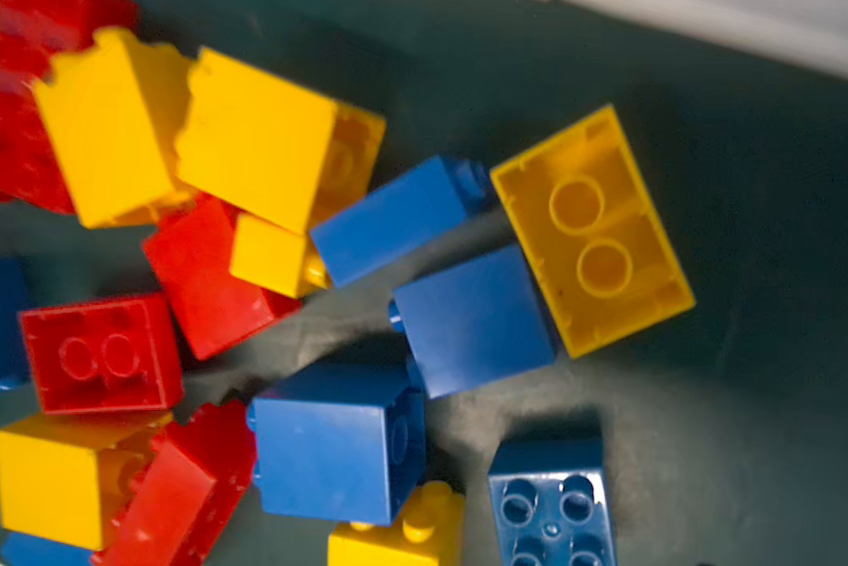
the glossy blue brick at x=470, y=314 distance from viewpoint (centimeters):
14.6
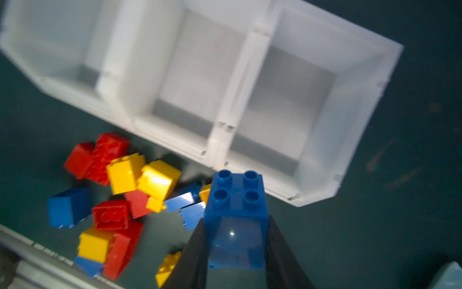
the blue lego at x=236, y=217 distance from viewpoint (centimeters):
7.9
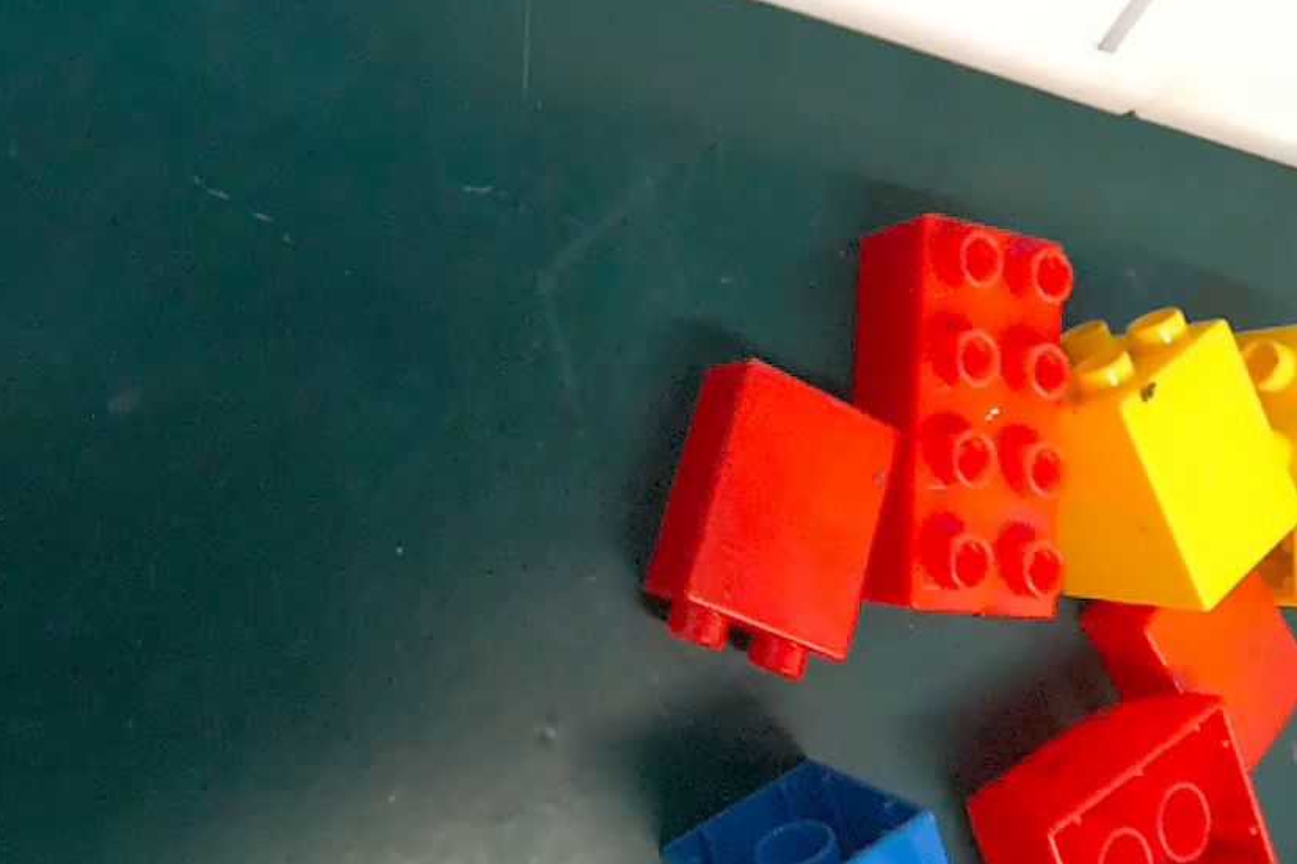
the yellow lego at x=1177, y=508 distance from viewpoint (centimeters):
18.0
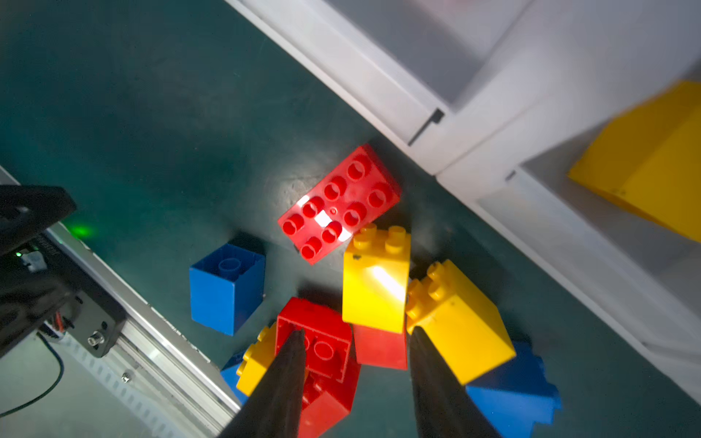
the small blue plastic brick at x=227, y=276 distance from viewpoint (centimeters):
15.2
